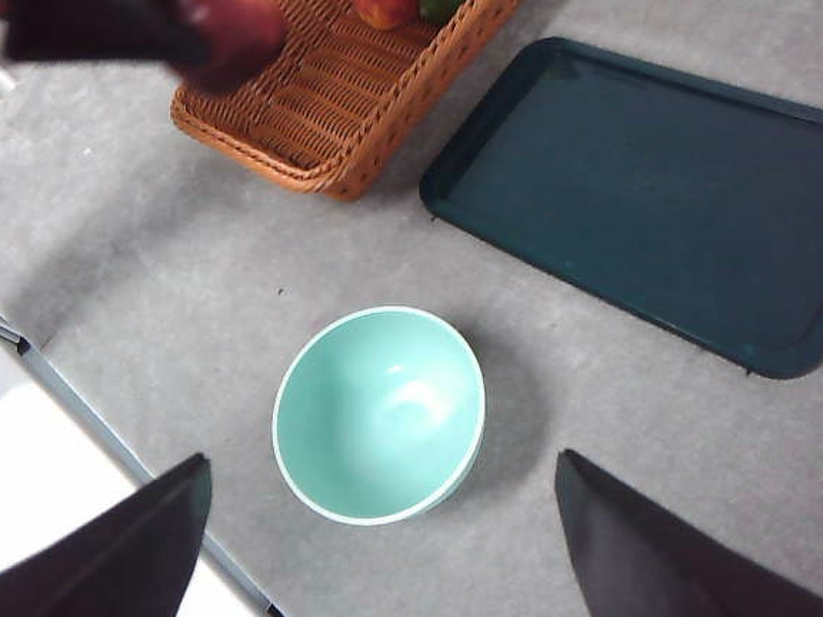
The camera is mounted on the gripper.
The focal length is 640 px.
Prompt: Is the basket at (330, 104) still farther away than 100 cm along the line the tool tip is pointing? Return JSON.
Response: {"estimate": false}

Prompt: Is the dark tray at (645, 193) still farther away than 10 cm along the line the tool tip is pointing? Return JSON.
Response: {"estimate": true}

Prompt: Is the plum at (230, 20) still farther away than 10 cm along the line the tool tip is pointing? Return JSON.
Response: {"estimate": true}

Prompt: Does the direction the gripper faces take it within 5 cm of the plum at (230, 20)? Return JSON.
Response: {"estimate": false}

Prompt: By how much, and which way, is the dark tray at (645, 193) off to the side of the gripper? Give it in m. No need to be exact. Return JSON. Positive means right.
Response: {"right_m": 0.16}

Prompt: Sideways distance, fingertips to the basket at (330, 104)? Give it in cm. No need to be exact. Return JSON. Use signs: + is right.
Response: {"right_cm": -4}

